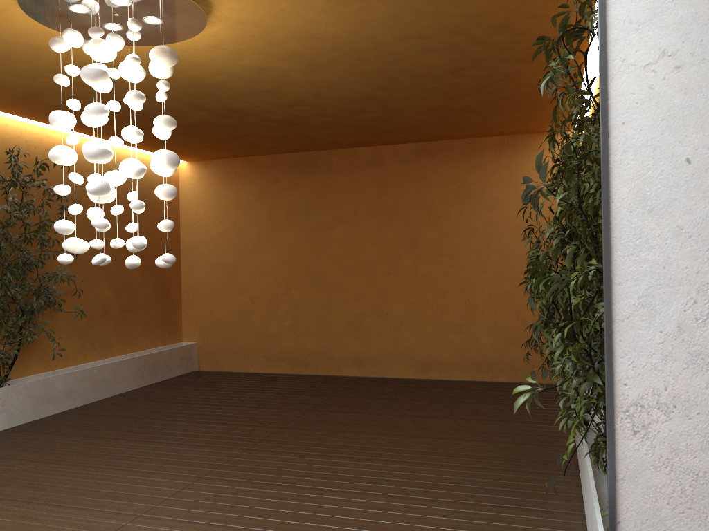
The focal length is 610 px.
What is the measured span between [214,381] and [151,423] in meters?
2.07

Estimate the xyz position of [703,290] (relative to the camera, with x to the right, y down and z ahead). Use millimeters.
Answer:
(993, 72, 1749)

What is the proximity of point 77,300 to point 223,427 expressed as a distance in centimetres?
259

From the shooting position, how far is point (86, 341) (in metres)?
7.04

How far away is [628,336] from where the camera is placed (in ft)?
5.94

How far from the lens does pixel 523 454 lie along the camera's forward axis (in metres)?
4.62

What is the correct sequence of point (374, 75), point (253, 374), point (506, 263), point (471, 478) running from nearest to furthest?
point (471, 478) < point (374, 75) < point (506, 263) < point (253, 374)

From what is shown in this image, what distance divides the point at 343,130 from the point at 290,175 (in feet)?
5.14

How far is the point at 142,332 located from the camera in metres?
8.02

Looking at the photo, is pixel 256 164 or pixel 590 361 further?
pixel 256 164

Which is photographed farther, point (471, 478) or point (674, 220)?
point (471, 478)

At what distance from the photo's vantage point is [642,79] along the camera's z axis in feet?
5.88

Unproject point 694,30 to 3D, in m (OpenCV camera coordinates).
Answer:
(0.97, -0.67, 1.75)

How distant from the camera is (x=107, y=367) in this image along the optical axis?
700 centimetres

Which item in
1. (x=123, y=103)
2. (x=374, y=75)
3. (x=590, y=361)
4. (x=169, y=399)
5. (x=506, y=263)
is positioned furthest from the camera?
(x=506, y=263)

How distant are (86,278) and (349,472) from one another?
4317mm

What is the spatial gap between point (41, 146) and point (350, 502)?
16.5 feet

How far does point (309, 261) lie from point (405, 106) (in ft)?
9.63

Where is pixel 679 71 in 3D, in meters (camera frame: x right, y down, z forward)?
(0.93, -0.56, 1.76)

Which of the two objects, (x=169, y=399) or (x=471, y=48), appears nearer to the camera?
(x=471, y=48)

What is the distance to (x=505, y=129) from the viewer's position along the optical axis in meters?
7.13

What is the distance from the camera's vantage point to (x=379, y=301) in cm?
796

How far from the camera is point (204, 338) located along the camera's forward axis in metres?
8.75
